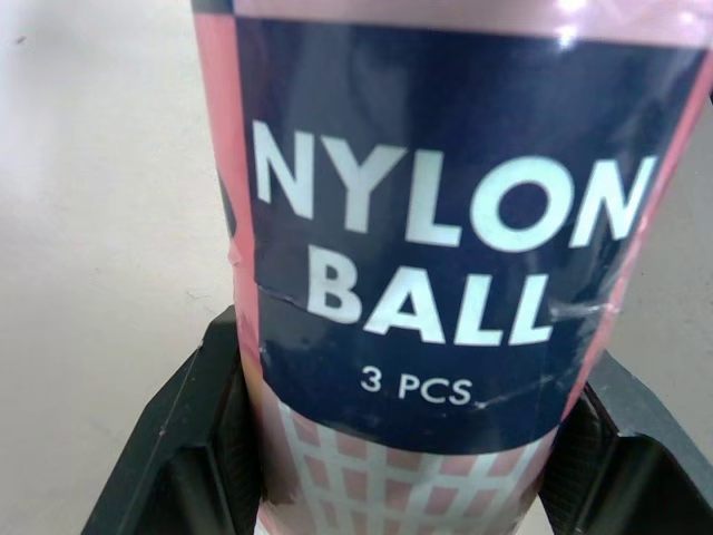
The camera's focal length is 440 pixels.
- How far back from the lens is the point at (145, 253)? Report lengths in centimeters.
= 13.4
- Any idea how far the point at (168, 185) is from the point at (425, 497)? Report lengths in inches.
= 4.8
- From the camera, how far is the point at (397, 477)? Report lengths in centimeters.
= 6.0
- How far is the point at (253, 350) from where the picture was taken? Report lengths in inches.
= 2.5
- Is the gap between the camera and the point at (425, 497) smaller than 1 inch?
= No
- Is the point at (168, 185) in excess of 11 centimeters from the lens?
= Yes
